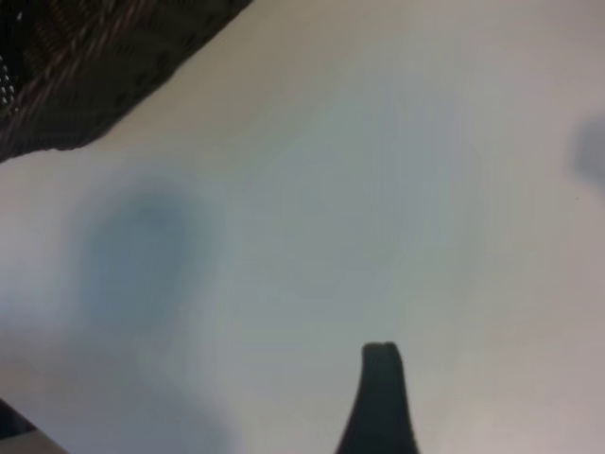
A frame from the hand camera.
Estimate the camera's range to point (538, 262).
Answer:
In camera coordinates, point (538, 262) has a depth of 10.8 in.
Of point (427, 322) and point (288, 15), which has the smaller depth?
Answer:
In the comparison between point (427, 322) and point (288, 15), the closer to the camera is point (427, 322).
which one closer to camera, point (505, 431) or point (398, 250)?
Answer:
Between point (505, 431) and point (398, 250), the one more in the foreground is point (505, 431).
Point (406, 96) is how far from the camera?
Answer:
The depth of point (406, 96) is 12.6 in.
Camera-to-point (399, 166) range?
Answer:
The distance between the lens and point (399, 166) is 12.4 in.
